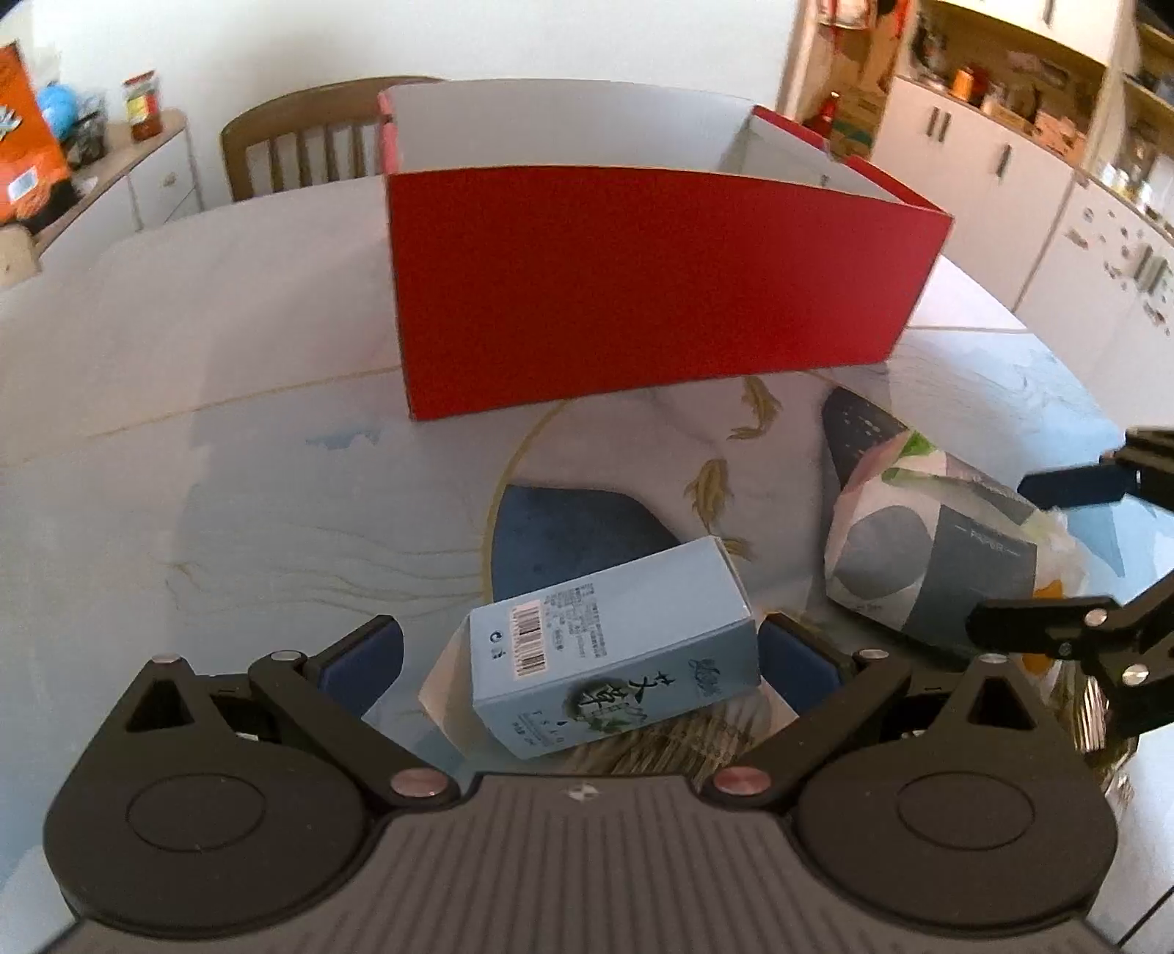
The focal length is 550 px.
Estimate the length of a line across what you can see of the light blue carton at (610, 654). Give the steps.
Physical size ≈ 4.2 cm
Opposite edges: (586, 575), (634, 729)
Apparent size = √((634 - 586)² + (729 - 575)²) = 161 px
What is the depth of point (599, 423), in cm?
23.8
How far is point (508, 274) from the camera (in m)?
0.184
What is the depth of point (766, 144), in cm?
34.0
